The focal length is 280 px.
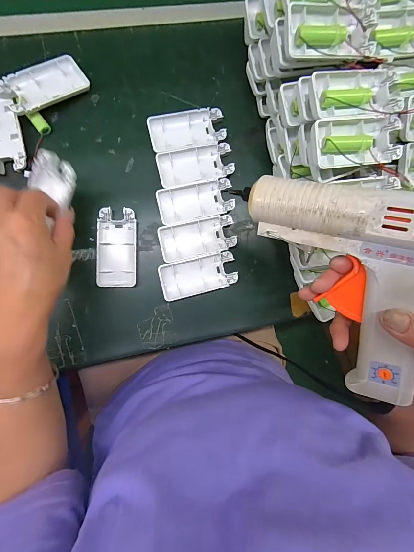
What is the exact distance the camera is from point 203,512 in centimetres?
18.5

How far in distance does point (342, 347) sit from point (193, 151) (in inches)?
10.98

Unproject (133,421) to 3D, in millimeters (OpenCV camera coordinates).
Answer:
(-73, 144, 284)

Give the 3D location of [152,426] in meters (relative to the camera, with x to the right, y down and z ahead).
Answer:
(-0.049, 0.136, 0.258)

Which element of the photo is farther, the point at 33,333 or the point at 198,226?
the point at 198,226

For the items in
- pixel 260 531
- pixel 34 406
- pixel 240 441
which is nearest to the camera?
pixel 260 531

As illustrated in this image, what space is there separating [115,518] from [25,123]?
0.404 meters

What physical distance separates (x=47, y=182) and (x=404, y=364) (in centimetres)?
36.0

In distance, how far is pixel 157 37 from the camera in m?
0.349

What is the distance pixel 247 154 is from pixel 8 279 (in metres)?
0.302

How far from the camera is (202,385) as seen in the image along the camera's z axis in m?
0.312

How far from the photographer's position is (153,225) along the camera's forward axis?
1.152ft

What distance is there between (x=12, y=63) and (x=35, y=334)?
1.112 ft

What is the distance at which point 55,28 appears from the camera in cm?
34.0

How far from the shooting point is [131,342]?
0.348 meters

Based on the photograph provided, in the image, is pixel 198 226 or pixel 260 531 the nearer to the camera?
pixel 260 531

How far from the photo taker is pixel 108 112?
1.140ft

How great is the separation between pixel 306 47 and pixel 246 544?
15.45 inches

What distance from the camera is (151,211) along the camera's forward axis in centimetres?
35.0

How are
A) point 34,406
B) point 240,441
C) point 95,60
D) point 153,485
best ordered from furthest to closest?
point 95,60 → point 34,406 → point 240,441 → point 153,485

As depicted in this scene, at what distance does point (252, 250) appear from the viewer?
36.3cm

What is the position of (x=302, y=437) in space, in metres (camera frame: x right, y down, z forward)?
(0.078, 0.131, 0.229)
